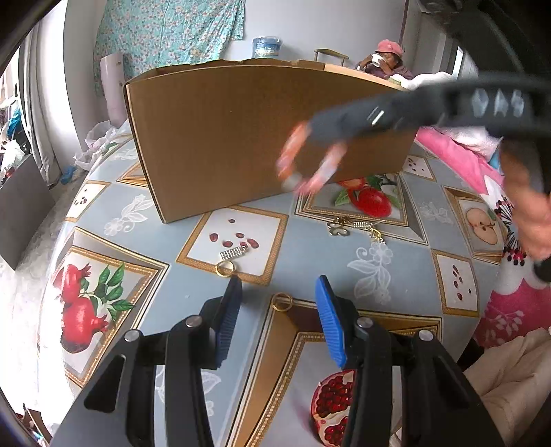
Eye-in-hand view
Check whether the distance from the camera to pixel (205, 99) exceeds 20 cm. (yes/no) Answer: no
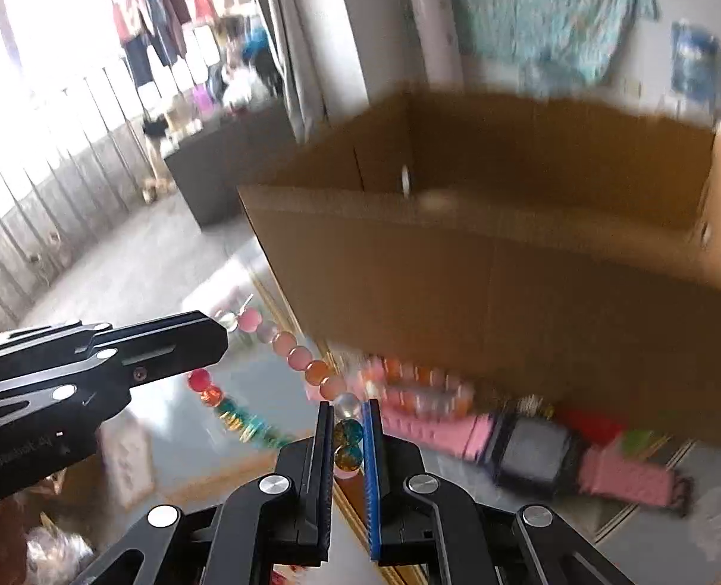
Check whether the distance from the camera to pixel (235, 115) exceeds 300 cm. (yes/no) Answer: no
